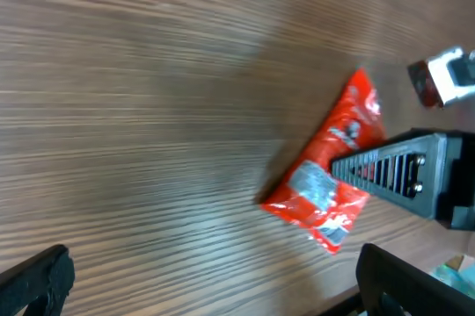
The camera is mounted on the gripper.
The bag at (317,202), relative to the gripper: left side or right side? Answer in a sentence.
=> From the hand's current position, the bag at (317,202) is to the right.
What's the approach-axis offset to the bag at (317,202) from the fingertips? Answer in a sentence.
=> Along the tool axis, the bag at (317,202) sits beyond the tool tip by 146 millimetres.
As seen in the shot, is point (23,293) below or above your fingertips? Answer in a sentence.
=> In the shot, point (23,293) is below the fingertips.
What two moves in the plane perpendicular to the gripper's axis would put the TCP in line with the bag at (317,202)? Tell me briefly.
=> Move 94 millimetres to the right and 79 millimetres down.
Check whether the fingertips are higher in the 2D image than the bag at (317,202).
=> No.
